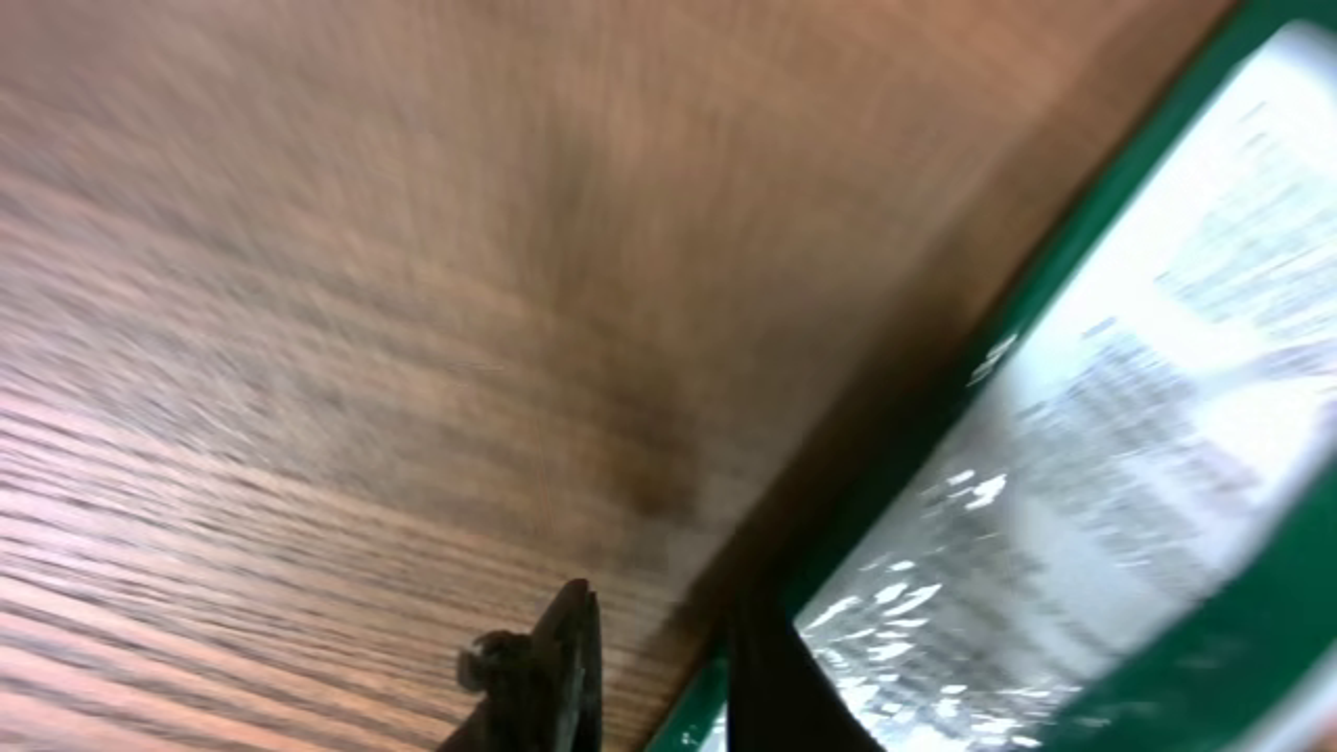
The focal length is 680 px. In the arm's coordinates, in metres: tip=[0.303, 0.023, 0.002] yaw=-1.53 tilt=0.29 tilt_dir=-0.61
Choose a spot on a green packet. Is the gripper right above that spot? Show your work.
Green packet: at (1060, 592)
Where the gripper would land: (650, 569)
Gap right in the picture ≈ 0.077 m
Gap up in the picture ≈ -0.012 m
Picture right, in the arm's axes = (cos(yaw), sin(yaw)) = (cos(-1.53), sin(-1.53)) = (0.041, -0.999)
Picture up, in the arm's axes = (-sin(yaw), cos(yaw)) = (0.999, 0.041)
Move = gap right × picture right + gap up × picture up = 0.077 × (0.041, -0.999) + (-0.012) × (0.999, 0.041) = (-0.009, -0.077) m
Goal = tip + move = (0.303, 0.023) + (-0.009, -0.077) = (0.294, -0.054) m
Distance to move = √((-0.009)² + (-0.077)²) = 0.078 m
Lined up (within 0.02 m)? 0.078 ≥ 0.02, so no
